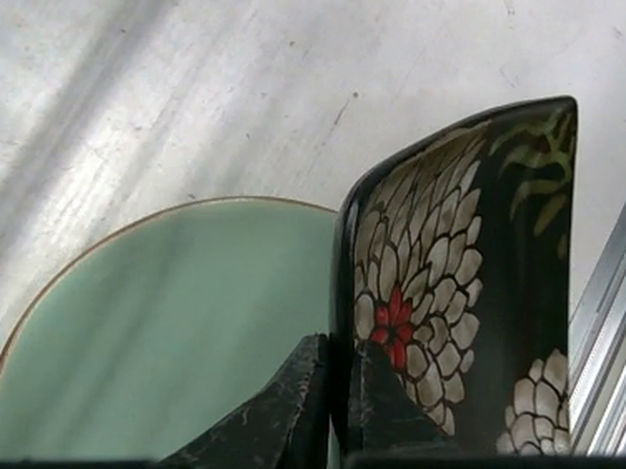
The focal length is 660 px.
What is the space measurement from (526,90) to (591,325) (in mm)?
125

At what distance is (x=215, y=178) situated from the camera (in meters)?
0.276

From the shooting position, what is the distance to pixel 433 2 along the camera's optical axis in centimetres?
30.9

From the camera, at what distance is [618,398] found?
33.1cm

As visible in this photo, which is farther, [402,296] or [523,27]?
[523,27]

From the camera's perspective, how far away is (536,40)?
1.062ft

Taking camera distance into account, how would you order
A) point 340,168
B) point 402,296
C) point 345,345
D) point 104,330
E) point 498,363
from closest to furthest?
point 345,345 → point 402,296 → point 498,363 → point 104,330 → point 340,168

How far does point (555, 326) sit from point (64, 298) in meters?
0.183

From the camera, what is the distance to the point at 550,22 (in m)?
0.327

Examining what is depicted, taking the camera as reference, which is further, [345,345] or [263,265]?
[263,265]

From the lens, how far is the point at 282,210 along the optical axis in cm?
27.7

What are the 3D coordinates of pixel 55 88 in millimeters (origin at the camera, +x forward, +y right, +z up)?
(260, -97, 55)

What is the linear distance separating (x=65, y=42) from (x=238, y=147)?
75 millimetres

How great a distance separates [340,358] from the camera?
5.21 inches

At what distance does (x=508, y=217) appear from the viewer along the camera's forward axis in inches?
8.47

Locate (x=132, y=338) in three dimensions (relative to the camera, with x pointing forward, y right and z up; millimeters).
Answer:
(257, -69, -41)

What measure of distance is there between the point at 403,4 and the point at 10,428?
0.787ft

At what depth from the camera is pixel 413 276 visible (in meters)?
0.187

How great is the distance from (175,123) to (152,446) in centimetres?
12.9

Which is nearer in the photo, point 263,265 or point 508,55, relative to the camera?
point 263,265

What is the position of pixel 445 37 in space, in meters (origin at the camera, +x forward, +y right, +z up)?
(0.310, 0.063, 0.092)

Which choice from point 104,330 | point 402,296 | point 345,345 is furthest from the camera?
point 104,330

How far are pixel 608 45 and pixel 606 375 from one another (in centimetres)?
17.4
